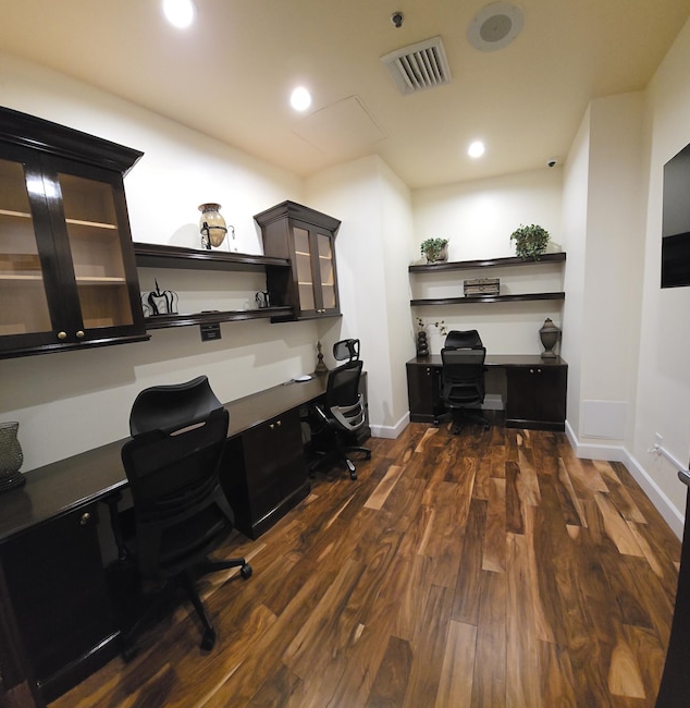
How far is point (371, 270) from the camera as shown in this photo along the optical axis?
3542 mm

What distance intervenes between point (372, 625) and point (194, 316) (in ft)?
6.93

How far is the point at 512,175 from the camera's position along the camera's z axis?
4.08 m

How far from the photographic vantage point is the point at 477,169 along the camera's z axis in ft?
12.7

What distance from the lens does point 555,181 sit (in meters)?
3.92

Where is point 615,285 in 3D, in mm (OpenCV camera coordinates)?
(2263, -570, 2691)

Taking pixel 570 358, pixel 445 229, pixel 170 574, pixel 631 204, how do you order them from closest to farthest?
pixel 170 574, pixel 631 204, pixel 570 358, pixel 445 229

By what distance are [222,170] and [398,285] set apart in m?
2.23

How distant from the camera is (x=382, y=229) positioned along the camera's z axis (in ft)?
11.4

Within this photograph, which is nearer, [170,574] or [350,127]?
[170,574]

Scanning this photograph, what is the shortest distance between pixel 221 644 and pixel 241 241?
284cm

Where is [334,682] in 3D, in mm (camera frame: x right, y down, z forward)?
(-44, 1383, 1352)

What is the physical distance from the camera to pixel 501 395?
4445 mm

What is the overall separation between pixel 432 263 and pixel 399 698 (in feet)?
13.5

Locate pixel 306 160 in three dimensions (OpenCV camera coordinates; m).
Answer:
(-0.40, -2.02, 3.34)

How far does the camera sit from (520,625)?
153cm

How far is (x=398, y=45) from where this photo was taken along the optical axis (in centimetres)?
192

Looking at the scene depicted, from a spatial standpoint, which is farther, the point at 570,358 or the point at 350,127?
the point at 570,358

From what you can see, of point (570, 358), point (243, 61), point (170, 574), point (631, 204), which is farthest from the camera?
point (570, 358)

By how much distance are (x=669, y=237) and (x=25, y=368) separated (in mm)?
3503

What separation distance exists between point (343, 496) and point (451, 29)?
3.22 m

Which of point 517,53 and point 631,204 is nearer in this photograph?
point 517,53

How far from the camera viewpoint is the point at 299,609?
170 cm
